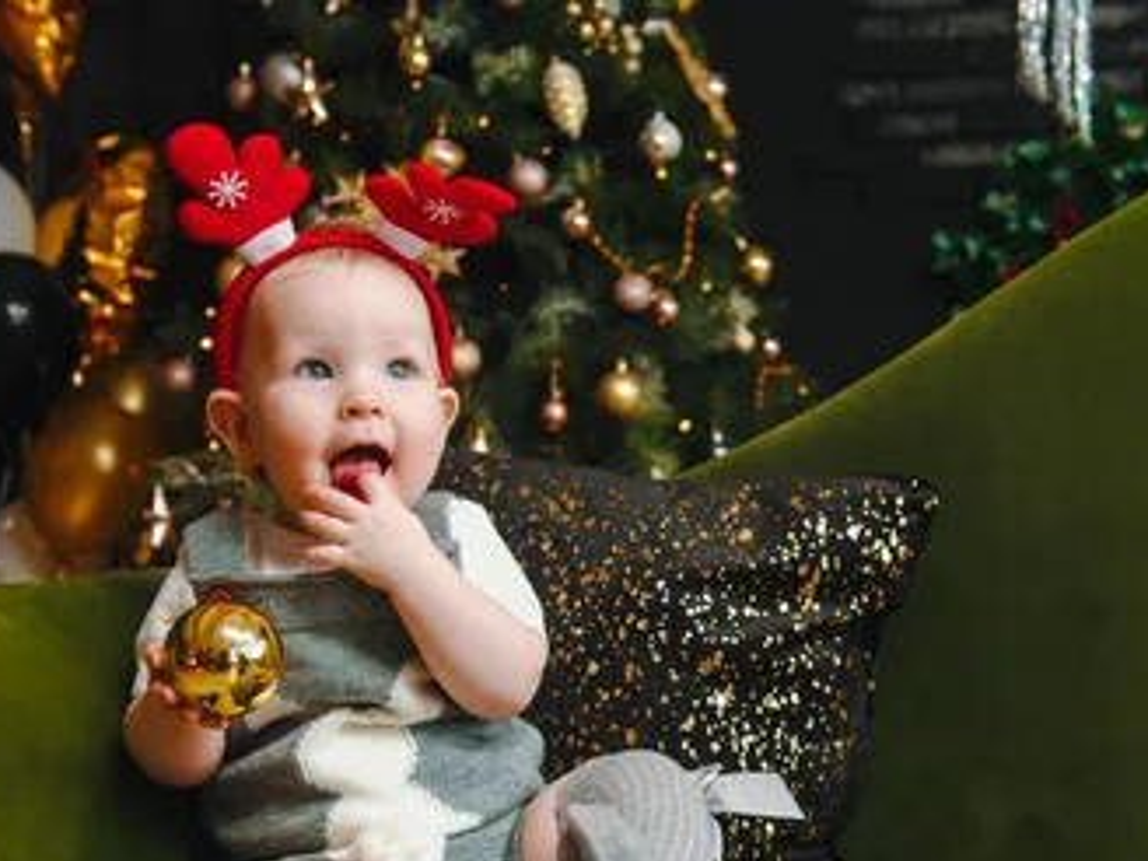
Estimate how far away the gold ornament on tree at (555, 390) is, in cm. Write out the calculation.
Endpoints: (554, 356), (554, 434)
Physical size ≈ 13.4 cm
Size in the image = 434 - 356 = 78 px
Focal length ≈ 1830 px
Distance = focal length · physical size / size in the image = 1830 · 13.4 / 78 = 314.4 cm
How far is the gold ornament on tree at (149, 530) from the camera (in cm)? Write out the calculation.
Endpoints: (165, 485), (134, 567)
Physical size ≈ 15.5 cm
Size in the image = √((165 - 134)² + (567 - 485)²) = 88 px
Distance = focal length · physical size / size in the image = 1830 · 15.5 / 88 = 322.3 cm
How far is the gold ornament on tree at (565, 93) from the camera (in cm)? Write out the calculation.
Endpoints: (560, 58), (571, 138)
Physical size ≈ 13.8 cm
Size in the image = √((571 - 560)² + (138 - 58)²) = 81 px
Distance = focal length · physical size / size in the image = 1830 · 13.8 / 81 = 311.8 cm
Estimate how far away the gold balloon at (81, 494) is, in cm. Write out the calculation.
Endpoints: (89, 391), (89, 572)
Physical size ≈ 34.1 cm
Size in the image = 572 - 391 = 181 px
Distance = focal length · physical size / size in the image = 1830 · 34.1 / 181 = 344.8 cm
